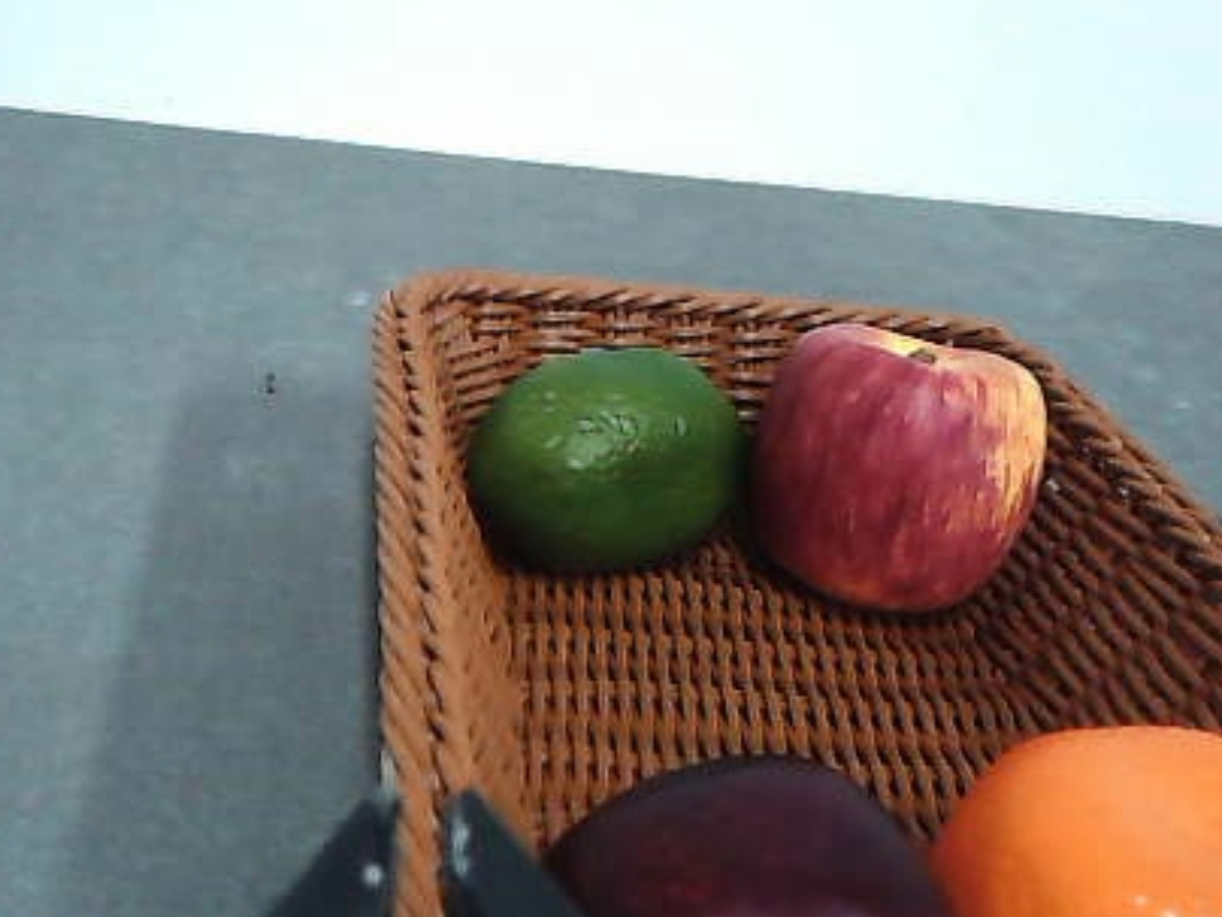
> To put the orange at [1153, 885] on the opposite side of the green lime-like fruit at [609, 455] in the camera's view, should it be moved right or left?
left
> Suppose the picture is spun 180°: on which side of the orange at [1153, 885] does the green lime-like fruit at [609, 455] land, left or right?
right
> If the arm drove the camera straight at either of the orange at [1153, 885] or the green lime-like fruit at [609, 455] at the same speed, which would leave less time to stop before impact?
the orange
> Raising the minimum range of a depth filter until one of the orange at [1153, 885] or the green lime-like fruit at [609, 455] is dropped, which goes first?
the orange
